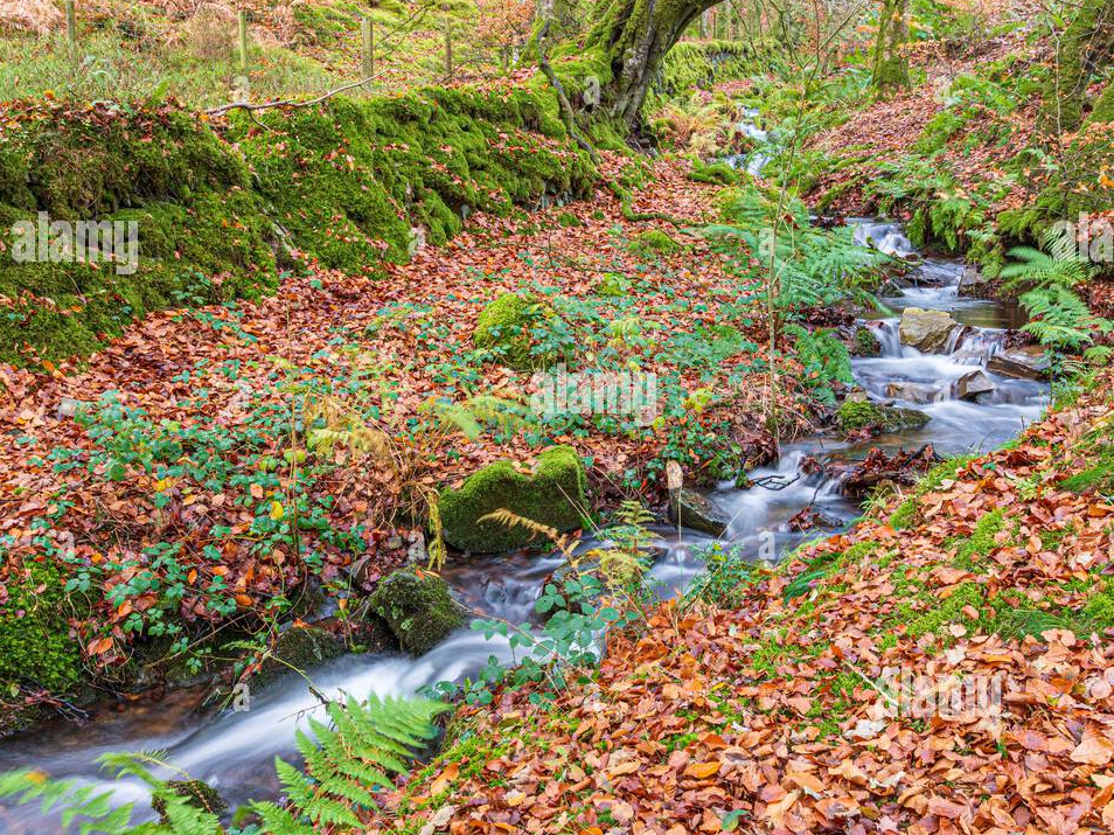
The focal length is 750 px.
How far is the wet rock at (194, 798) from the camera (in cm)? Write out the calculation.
Endpoints: (151, 803), (225, 800)
Actual size ≈ 37.5 cm
Size in the image = √((225 - 151)² + (803 - 800)²) = 74 px
Distance = focal length · actual size / size in the image = 750 · 37.5 / 74 = 380.1 cm
